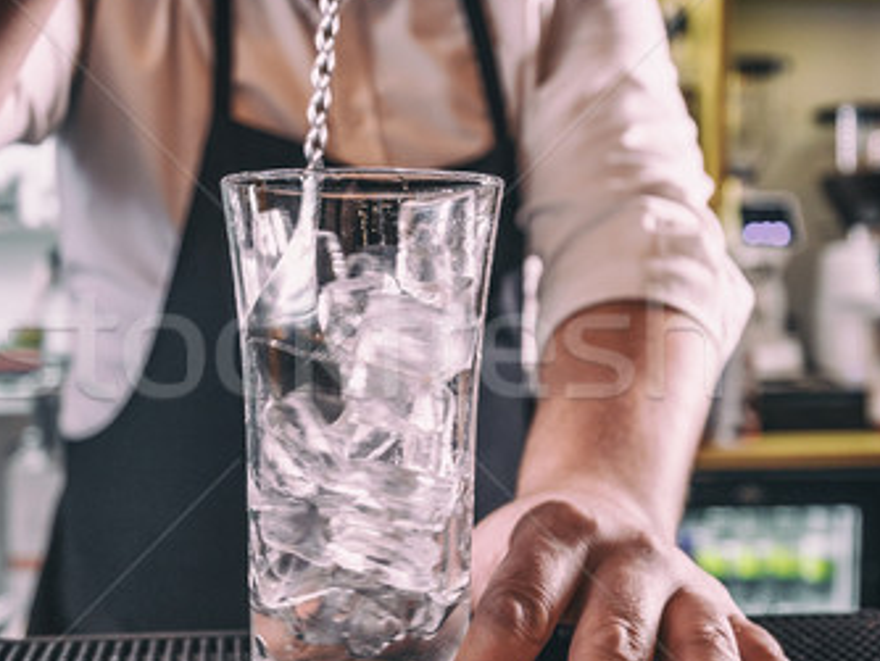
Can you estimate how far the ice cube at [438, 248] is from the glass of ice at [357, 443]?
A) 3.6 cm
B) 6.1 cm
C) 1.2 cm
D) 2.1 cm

B)

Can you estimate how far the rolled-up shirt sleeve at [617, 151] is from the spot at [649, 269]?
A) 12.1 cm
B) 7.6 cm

B)

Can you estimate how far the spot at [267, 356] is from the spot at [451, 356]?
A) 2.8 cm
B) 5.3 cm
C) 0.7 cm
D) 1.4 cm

B)

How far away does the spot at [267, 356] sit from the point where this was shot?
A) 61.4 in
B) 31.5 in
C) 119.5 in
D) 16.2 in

D)

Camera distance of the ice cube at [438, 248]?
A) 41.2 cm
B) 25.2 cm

A)

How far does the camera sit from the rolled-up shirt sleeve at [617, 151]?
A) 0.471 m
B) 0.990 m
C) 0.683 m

C)

